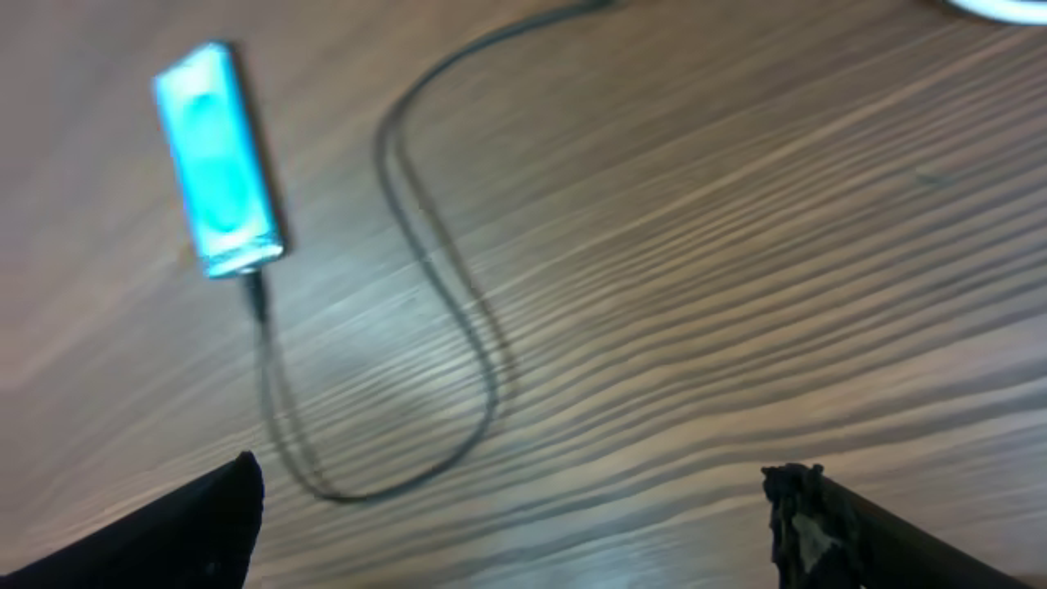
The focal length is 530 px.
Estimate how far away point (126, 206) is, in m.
0.401
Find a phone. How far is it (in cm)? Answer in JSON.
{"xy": [234, 228], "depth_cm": 35.4}
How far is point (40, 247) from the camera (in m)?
0.445
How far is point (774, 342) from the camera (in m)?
0.245
